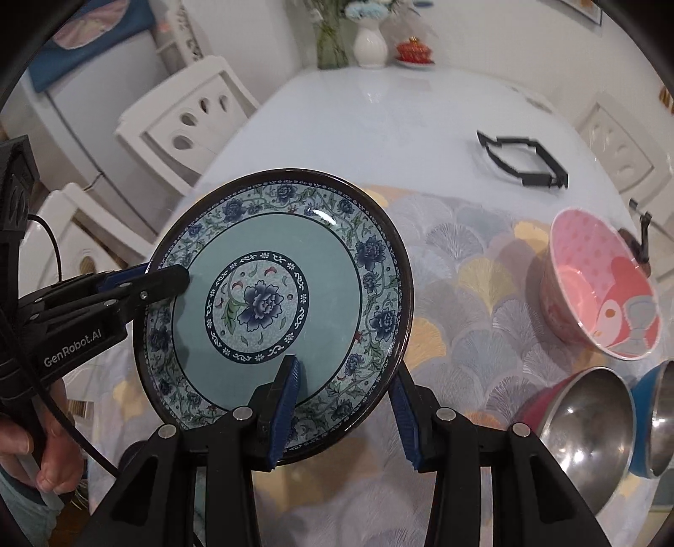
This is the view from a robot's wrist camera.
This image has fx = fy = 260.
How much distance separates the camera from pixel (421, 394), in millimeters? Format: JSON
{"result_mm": 88}

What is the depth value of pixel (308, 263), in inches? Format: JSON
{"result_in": 5.5}

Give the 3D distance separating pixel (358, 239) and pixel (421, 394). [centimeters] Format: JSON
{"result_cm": 8.2}

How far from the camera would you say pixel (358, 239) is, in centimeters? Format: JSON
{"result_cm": 13.2}

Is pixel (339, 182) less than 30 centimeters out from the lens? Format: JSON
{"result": true}

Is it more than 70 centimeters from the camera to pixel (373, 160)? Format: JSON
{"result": false}

